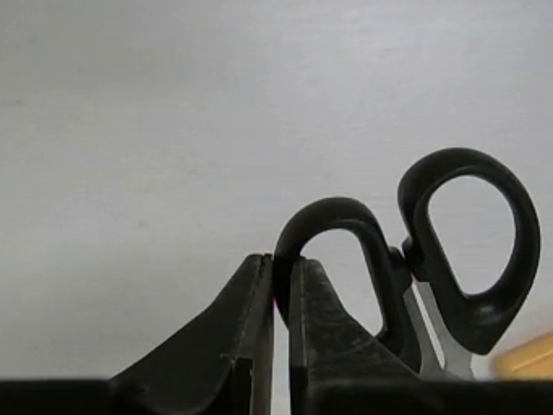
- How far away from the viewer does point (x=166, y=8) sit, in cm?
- 30.0 centimeters.
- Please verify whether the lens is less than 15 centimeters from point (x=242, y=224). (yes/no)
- No.
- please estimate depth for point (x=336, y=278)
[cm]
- 32.5 centimeters.
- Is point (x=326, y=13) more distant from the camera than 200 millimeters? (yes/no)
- Yes.
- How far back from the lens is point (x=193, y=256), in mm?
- 314 millimeters.
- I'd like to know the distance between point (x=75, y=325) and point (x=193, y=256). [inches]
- 2.6 inches.
